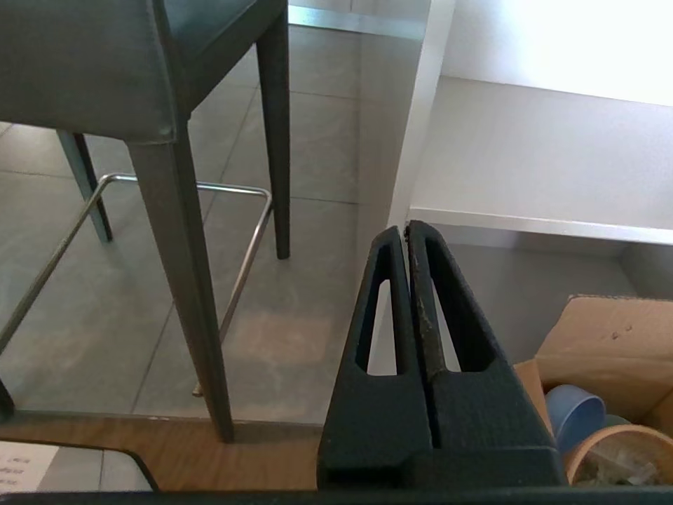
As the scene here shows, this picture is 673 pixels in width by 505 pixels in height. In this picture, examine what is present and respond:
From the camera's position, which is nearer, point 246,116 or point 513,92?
point 513,92

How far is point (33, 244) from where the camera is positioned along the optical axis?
98.6 cm

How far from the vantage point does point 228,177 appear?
3.948 ft

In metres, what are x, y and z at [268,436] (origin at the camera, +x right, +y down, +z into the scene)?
(-0.106, 0.292, 0.720)

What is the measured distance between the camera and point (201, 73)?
0.394m

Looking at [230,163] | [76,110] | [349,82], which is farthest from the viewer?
[349,82]

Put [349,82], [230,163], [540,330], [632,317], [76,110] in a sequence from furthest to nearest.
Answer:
[349,82]
[230,163]
[540,330]
[632,317]
[76,110]

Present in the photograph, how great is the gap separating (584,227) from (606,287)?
489mm

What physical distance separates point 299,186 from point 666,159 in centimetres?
83.8

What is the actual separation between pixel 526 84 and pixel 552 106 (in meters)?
0.067

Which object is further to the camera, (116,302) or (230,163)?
(230,163)

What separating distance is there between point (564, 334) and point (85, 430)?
717 mm

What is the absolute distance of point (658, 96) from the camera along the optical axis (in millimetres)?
646

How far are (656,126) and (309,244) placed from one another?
69.8cm

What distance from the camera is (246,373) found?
0.800 meters

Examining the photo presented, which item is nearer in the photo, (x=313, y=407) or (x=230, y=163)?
(x=313, y=407)

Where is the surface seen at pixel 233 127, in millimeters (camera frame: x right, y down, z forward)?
(-308, -378, 1384)

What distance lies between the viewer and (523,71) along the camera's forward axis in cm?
64.2

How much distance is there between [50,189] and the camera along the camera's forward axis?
3.660 ft

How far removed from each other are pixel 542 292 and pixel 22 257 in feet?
3.398

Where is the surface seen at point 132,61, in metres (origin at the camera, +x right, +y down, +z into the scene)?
(-0.140, -0.133, 0.322)

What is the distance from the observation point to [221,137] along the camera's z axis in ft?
4.397

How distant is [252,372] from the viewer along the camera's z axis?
800 millimetres
